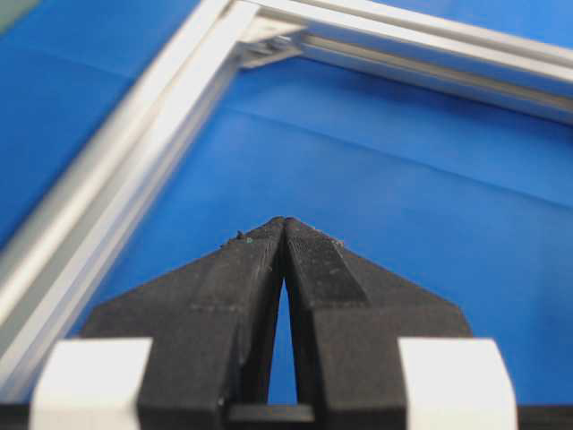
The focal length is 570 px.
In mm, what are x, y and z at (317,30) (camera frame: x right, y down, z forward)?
(24, -106, 334)

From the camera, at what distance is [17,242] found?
229mm

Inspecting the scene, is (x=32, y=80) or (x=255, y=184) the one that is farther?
(x=32, y=80)

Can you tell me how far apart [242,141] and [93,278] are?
0.107 metres

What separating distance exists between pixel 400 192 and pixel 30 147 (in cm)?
19.1

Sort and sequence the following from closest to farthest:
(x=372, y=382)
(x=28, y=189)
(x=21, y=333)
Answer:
(x=372, y=382) → (x=21, y=333) → (x=28, y=189)

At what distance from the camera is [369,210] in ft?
0.900

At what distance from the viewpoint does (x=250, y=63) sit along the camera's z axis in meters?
0.334

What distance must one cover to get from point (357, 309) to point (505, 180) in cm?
24.0

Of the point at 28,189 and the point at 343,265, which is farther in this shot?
the point at 28,189

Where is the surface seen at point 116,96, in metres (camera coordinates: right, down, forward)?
(-0.090, -0.065, 0.321)

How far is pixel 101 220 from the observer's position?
24.1cm

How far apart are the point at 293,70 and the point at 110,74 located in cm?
10.7

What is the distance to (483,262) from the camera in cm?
25.8

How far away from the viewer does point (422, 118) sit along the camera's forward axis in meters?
0.316

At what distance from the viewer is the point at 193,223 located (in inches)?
10.41

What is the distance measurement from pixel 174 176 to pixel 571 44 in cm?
27.4

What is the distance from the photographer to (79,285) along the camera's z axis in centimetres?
23.0

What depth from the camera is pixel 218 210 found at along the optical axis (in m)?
0.270

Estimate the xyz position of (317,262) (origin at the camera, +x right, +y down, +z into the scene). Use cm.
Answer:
(0.8, 0.9, 10.4)

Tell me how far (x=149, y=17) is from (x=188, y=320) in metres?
0.333

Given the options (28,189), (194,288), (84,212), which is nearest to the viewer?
(194,288)
